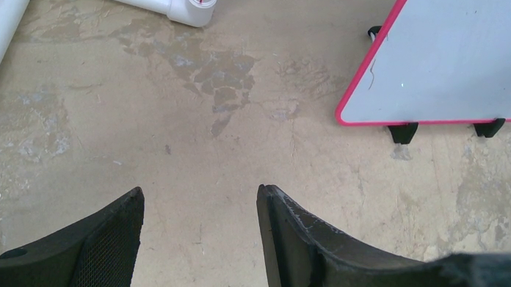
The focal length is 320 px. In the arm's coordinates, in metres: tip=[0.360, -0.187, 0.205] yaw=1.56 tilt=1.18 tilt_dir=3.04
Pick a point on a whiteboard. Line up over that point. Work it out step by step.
Whiteboard: pixel (443, 71)
Where the gripper would land: (175, 220)
Gap right in the picture ≈ 0.271 m
Gap up in the picture ≈ 0.151 m
Picture right, in the arm's axes = (cos(yaw), sin(yaw)) = (cos(1.56), sin(1.56)) = (0.011, 1.000)
Picture up, in the arm's axes = (-sin(yaw), cos(yaw)) = (-1.000, 0.011)
Move = gap right * picture right + gap up * picture up = 0.271 * (0.011, 1.000) + 0.151 * (-1.000, 0.011) = (-0.148, 0.273) m
Goal = tip + move = (0.360, -0.187) + (-0.148, 0.273) = (0.212, 0.086) m
Length of the move = sqrt((-0.148)^2 + 0.273^2) = 0.311 m
Lined up already (within 0.02 m)? 0.311 >= 0.02, so no
